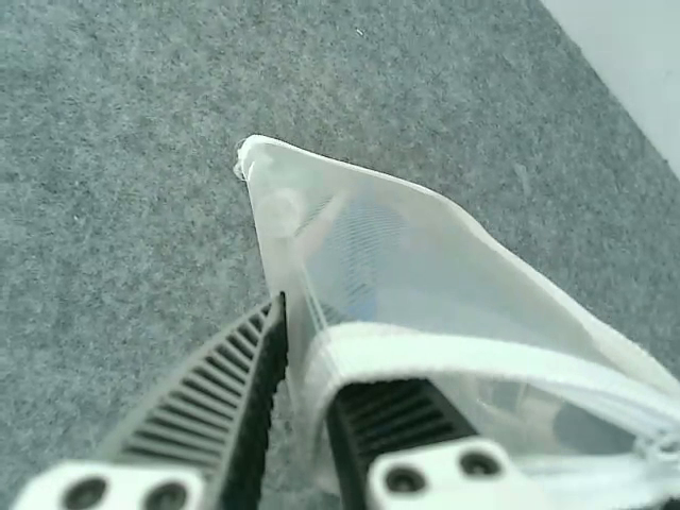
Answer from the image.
Tell me the distance between the camera and the spot at pixel column 236, row 80. Write numbers in words.
two hundred ninety-two millimetres
For my depth test, please say which of the spot at pixel column 104, row 44 and the spot at pixel column 522, row 148 is the farther object.
the spot at pixel column 522, row 148
Q: distance between the spot at pixel column 252, row 119 and the spot at pixel column 236, row 80? Write numbers in words.
twenty-six millimetres
Of the spot at pixel column 179, row 39 and the spot at pixel column 464, row 185, which has the smaller depth?
the spot at pixel column 179, row 39
Estimate the camera's range to the spot at pixel column 319, row 84. Write numbers in words.
three hundred twelve millimetres
How far from the camera would you say the spot at pixel column 252, row 119 is? Write numbers in words.
two hundred ninety-one millimetres
